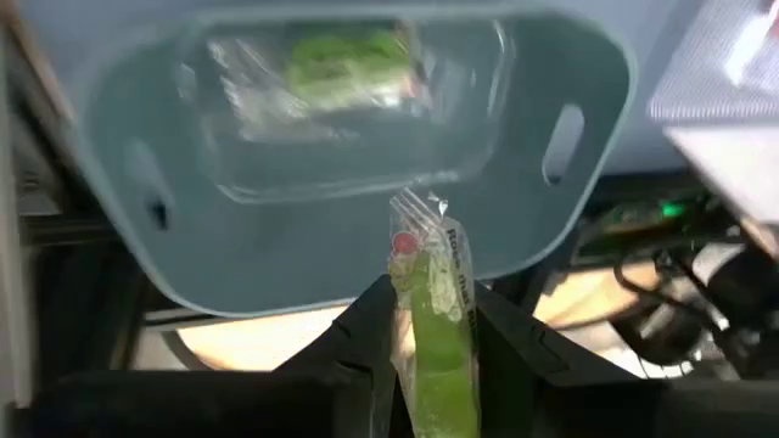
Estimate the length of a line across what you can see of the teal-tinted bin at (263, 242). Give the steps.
Real size ≈ 15.4 cm
Opposite edges: (85, 176), (614, 134)
Size in pixels = √((614 - 85)² + (176 - 134)²) = 531 px
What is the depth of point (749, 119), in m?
0.217
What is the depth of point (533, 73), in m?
0.153
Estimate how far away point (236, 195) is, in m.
0.173
